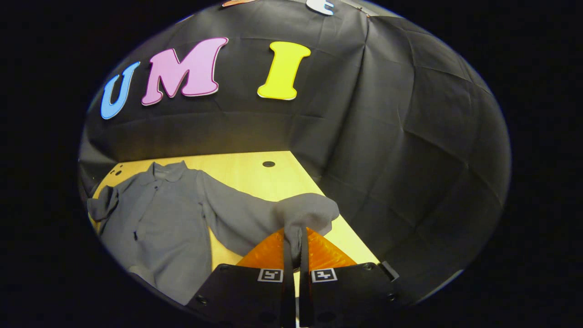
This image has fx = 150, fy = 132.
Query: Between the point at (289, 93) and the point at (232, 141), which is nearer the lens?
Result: the point at (289, 93)
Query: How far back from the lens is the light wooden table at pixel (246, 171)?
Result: 0.532 m
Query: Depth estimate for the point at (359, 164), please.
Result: 0.631 m
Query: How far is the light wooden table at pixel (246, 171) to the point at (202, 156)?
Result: 0.262 m
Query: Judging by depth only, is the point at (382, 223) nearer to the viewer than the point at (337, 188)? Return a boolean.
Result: true
